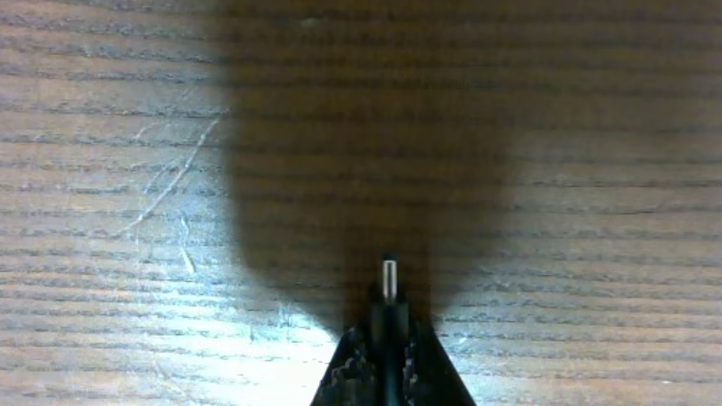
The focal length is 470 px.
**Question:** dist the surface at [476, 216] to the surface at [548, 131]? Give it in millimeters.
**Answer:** 19 mm

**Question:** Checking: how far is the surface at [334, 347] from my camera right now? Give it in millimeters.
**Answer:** 94 mm

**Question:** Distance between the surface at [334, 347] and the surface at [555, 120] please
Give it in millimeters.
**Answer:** 60 mm

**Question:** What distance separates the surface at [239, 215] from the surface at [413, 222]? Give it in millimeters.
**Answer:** 30 mm

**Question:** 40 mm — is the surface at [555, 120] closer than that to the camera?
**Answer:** no

